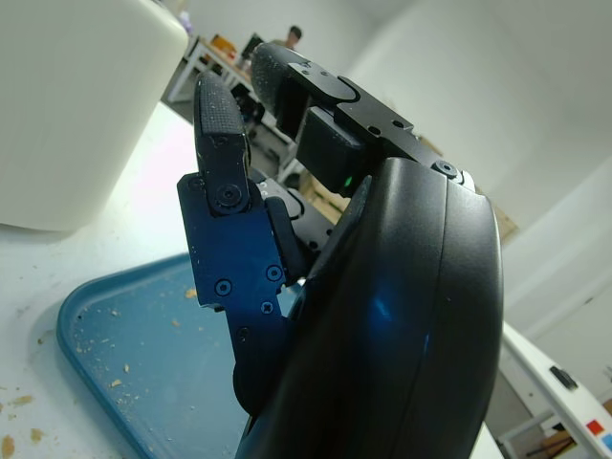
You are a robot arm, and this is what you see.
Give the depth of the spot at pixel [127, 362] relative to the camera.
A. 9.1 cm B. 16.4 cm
B
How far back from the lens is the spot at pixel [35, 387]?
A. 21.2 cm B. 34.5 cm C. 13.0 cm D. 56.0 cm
C
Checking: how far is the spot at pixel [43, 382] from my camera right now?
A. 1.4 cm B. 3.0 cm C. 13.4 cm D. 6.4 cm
C
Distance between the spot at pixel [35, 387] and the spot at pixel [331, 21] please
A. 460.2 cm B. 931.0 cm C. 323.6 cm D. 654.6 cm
C
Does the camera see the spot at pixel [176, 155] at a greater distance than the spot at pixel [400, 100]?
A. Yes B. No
B
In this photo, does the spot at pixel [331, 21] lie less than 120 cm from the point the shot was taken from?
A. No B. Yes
A
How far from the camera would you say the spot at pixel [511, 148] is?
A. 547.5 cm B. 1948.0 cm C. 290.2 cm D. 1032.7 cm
C
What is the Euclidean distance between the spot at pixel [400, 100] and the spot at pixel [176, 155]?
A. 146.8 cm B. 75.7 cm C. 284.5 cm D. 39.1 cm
C
